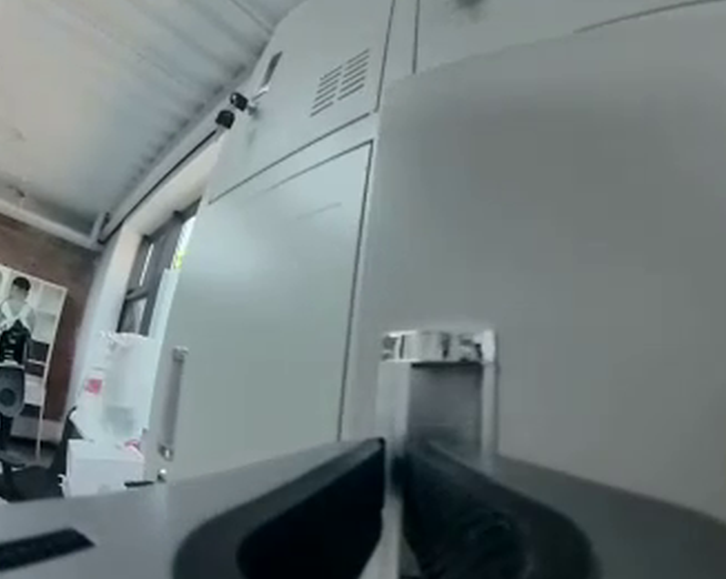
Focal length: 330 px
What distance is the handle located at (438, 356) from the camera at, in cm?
12.6 centimeters
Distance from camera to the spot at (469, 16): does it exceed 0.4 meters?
No
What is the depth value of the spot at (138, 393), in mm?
1196 millimeters
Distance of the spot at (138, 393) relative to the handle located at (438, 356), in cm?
146.6 centimeters
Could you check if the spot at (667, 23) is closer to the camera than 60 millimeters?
No
